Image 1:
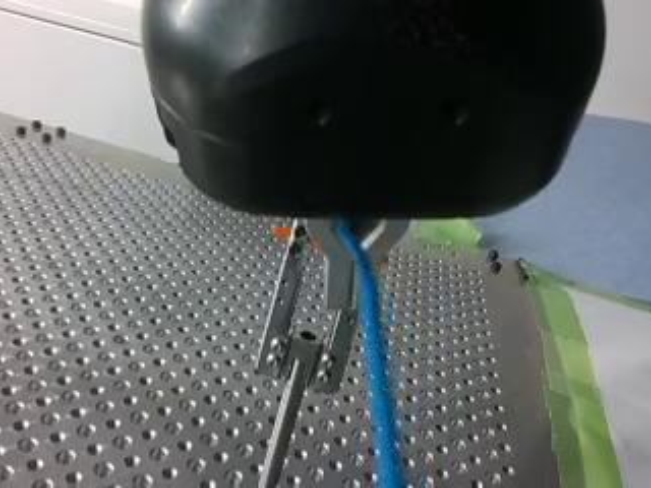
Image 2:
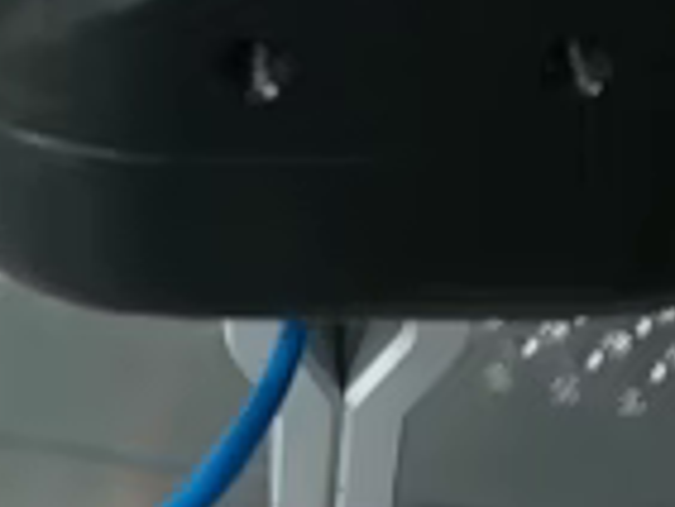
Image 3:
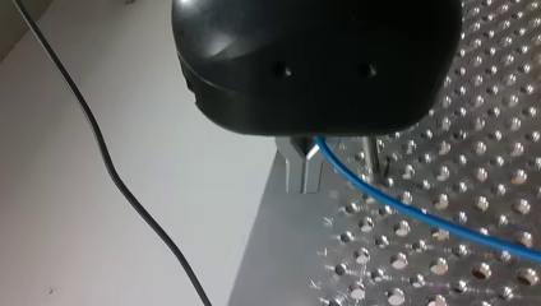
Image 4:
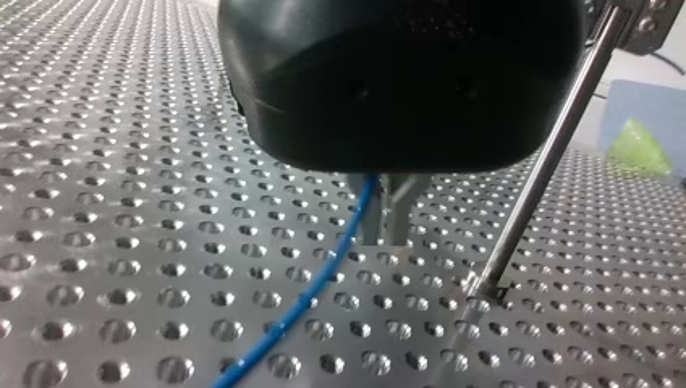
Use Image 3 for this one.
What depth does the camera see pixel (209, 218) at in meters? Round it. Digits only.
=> 0.27
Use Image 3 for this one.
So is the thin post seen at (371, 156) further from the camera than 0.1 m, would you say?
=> Yes.
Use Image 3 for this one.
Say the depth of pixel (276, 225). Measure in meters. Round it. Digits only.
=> 0.25
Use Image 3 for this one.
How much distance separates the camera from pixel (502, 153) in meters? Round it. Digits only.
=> 0.23
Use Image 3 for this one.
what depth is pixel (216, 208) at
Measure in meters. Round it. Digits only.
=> 0.28
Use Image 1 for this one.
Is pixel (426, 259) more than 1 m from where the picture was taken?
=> No.
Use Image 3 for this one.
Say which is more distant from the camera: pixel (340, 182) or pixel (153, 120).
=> pixel (153, 120)
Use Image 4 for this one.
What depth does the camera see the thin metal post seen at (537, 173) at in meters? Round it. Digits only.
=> 0.19
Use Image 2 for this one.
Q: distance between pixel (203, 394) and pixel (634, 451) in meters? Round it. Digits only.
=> 0.12
